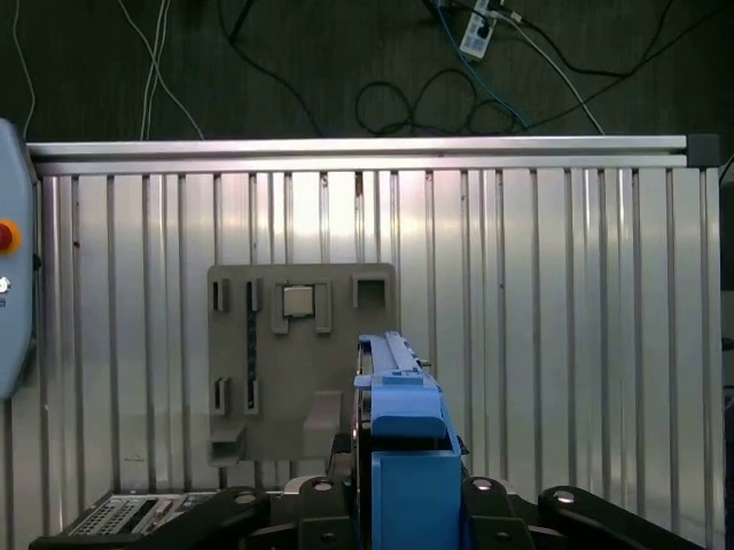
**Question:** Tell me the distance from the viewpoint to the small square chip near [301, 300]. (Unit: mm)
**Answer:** Estimated at 498 mm.

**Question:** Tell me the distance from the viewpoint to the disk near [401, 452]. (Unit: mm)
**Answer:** Estimated at 114 mm.

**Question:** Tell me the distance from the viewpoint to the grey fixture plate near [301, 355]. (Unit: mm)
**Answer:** Estimated at 504 mm.

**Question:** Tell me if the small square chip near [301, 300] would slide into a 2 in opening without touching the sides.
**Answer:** yes

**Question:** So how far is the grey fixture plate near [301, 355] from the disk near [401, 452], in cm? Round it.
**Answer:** Somewhere around 40 cm.

